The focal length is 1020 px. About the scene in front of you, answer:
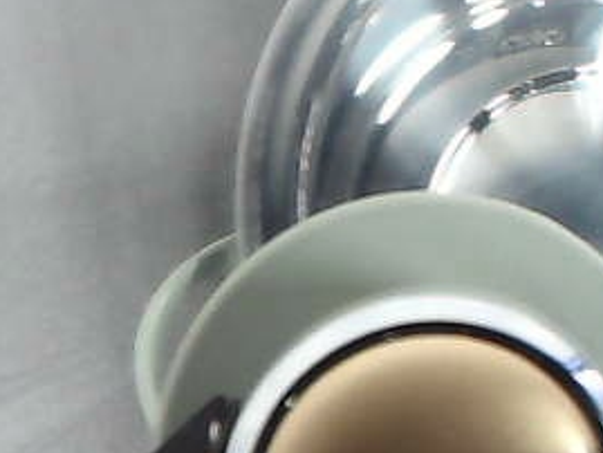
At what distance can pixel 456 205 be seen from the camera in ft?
0.390

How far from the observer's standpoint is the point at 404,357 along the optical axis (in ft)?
0.323

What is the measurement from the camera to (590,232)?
36.9 cm

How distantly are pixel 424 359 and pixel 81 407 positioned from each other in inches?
13.41

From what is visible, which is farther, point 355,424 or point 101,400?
point 101,400

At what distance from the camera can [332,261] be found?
0.388ft

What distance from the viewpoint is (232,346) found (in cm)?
12.1

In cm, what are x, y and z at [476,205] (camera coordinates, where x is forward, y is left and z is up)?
(11.9, -2.1, 0.2)

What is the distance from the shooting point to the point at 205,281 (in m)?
0.307

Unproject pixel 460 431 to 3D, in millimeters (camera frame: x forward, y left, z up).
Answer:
(94, -15, -19)

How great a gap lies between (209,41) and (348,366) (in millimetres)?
360

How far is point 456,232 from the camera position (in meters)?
0.117

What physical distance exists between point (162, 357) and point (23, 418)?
0.145 meters

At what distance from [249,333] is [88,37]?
353mm

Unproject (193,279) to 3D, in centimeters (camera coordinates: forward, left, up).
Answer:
(30.6, 3.1, -1.5)

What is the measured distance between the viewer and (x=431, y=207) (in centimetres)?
11.9

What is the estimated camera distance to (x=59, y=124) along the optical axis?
444 millimetres

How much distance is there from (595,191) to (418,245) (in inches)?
10.14
